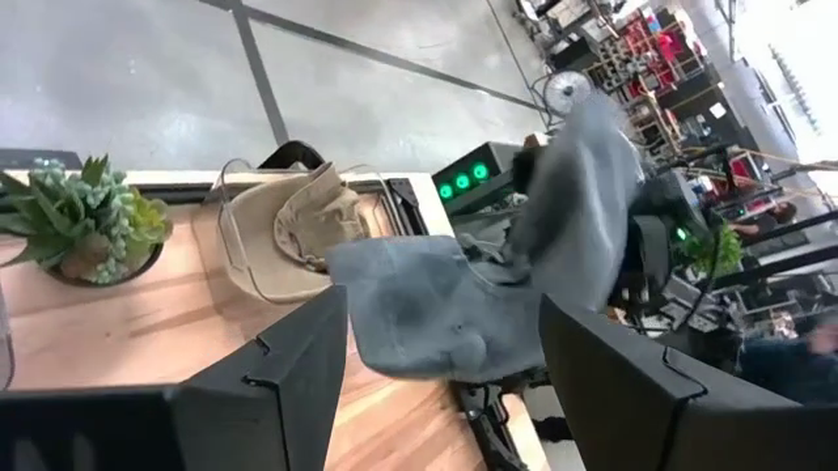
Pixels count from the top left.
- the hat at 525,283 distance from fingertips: 123mm
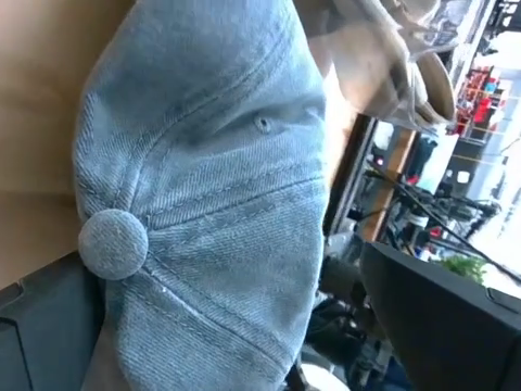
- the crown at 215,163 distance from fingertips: 33mm
